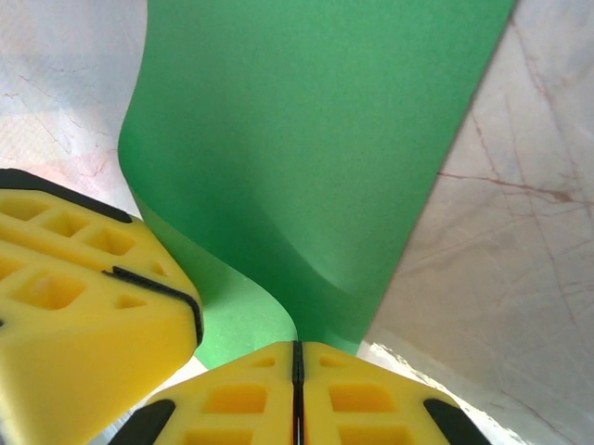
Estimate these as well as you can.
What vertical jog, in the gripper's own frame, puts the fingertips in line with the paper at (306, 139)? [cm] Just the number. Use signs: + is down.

-5.2

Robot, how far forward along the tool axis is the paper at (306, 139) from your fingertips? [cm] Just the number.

2.0

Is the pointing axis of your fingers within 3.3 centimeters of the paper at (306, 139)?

Nope.

